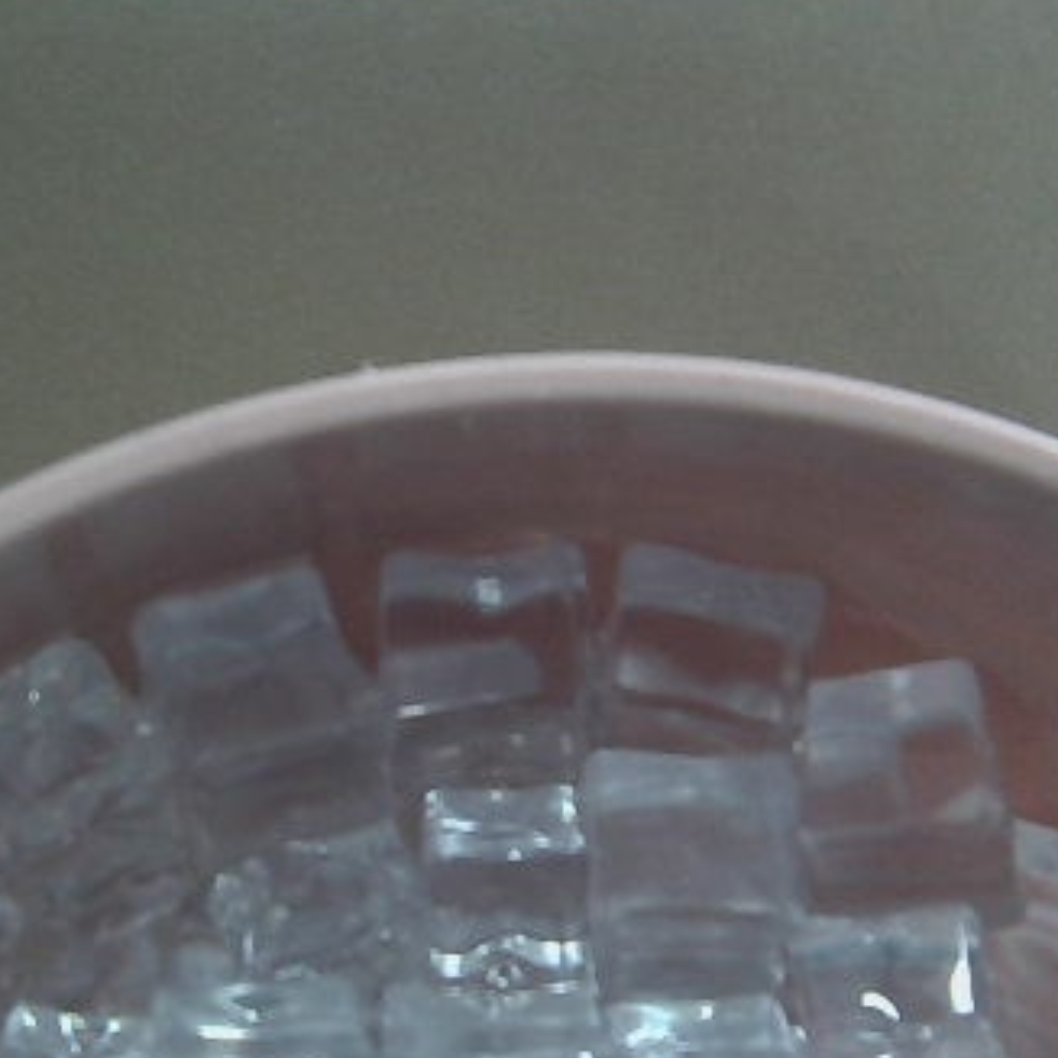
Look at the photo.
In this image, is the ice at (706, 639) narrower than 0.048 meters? yep
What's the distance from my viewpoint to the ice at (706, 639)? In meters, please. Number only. 0.168
